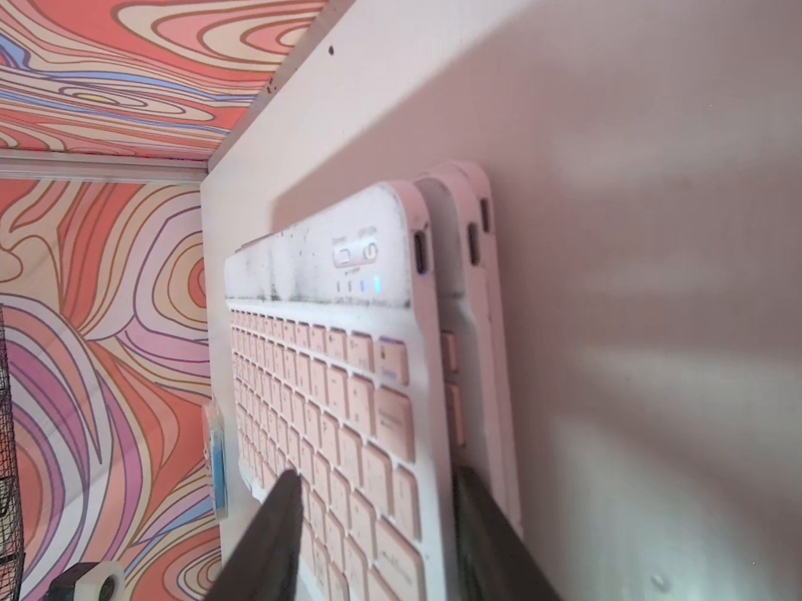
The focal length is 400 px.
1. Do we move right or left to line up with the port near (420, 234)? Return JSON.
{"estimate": "right"}
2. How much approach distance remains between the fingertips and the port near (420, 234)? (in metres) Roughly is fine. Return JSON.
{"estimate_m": 0.03}
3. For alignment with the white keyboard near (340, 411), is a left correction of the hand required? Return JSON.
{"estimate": true}
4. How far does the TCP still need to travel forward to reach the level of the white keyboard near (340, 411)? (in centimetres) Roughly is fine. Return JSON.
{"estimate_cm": 4}
